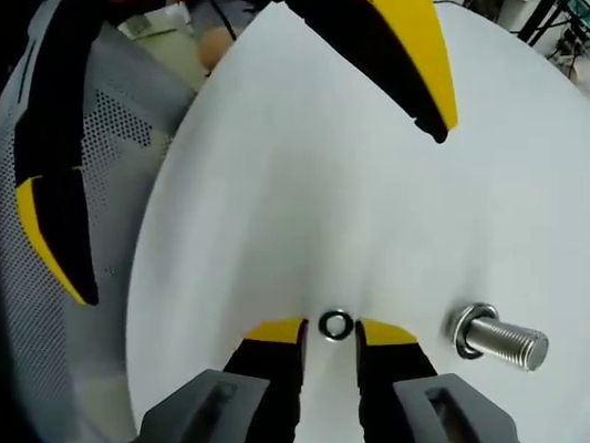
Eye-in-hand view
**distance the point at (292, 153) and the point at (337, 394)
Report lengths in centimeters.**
15.4 cm

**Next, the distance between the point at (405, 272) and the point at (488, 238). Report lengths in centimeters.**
6.8 cm

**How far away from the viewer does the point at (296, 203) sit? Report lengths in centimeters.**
The point at (296, 203) sits about 13.8 cm away.

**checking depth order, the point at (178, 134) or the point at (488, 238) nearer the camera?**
The point at (488, 238) is the nearer one.

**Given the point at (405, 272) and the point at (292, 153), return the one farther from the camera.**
I think the point at (292, 153).

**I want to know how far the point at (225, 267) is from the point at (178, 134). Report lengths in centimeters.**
Looks like 10.9 cm.

